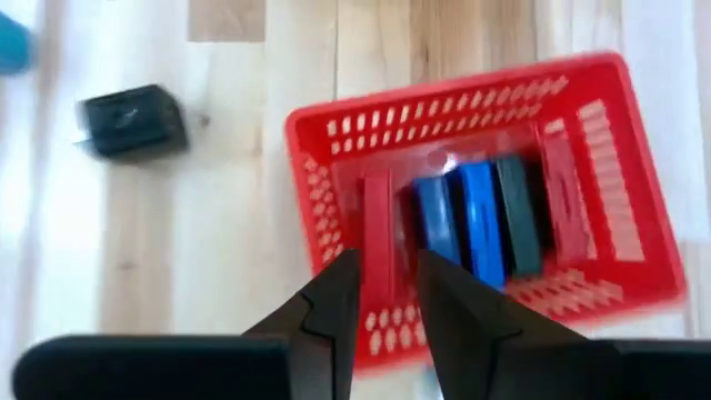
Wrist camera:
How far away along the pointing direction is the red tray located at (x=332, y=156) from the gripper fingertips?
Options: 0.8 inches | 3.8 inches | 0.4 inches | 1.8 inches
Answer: 3.8 inches
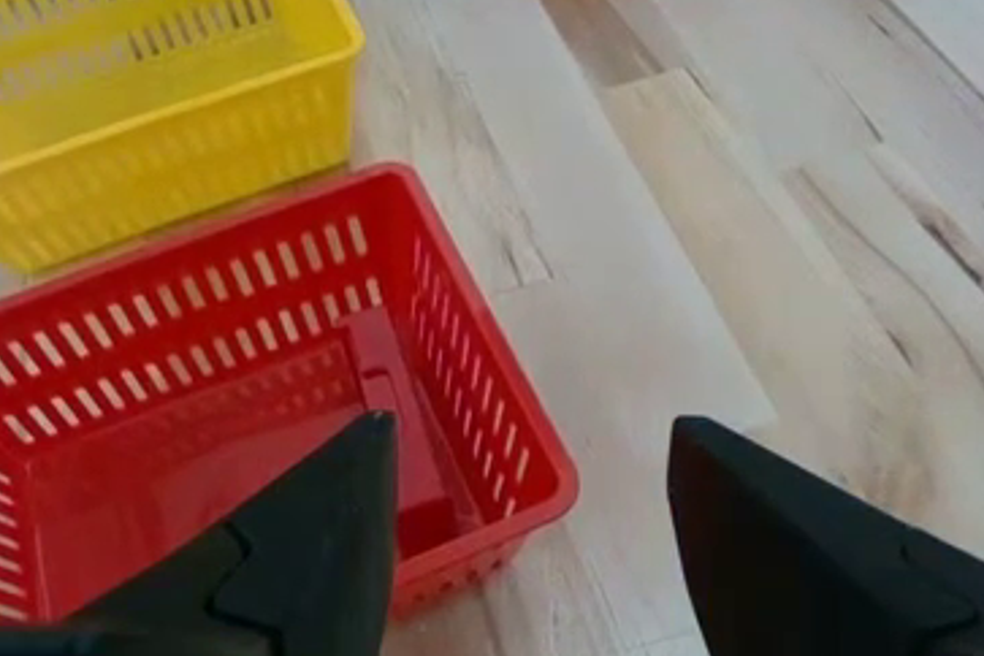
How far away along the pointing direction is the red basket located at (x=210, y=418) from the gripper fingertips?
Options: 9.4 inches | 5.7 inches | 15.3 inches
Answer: 5.7 inches
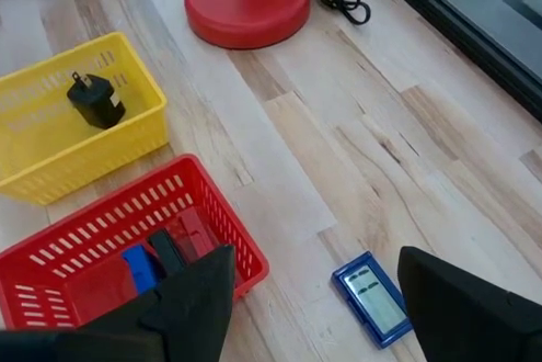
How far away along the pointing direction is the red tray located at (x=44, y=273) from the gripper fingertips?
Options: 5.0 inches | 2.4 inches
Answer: 5.0 inches
